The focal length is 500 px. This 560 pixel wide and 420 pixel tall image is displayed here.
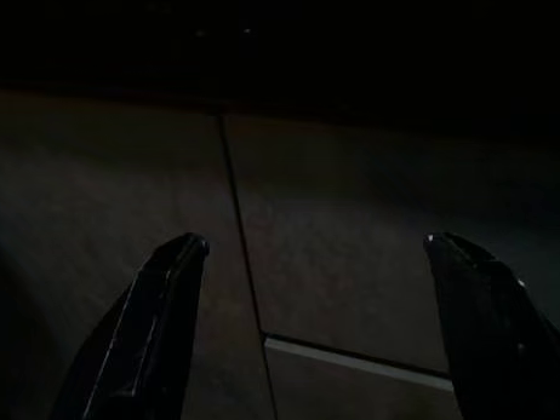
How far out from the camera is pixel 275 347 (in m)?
0.34

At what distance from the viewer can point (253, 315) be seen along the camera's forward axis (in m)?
0.32

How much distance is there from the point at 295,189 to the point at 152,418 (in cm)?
16.1

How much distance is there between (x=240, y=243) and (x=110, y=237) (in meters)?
0.09

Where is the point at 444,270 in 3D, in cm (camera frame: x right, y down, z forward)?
(3.4, 1.3, 10.4)

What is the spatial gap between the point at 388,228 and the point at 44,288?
290 mm

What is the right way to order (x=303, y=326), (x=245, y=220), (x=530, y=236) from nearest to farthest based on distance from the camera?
(x=530, y=236) < (x=245, y=220) < (x=303, y=326)

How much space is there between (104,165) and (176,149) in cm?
5.0

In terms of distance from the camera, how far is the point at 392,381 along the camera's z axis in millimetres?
322

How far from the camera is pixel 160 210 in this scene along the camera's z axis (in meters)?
0.27

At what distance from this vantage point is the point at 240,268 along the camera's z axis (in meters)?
0.29

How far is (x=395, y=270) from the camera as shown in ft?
0.80

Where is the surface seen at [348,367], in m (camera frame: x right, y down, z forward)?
(0.045, 0.103, 0.327)

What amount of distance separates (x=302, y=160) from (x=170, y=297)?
0.14m

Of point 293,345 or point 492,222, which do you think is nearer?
point 492,222

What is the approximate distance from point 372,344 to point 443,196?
13.2 centimetres

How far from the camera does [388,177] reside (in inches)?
7.93

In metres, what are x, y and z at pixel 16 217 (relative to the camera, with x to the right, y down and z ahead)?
(-0.174, 0.005, 0.326)

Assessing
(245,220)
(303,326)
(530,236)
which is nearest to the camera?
(530,236)

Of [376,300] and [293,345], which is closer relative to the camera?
[376,300]

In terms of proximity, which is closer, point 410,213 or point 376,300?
point 410,213

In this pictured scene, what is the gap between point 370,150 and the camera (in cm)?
19.5

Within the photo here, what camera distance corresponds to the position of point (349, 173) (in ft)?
0.68
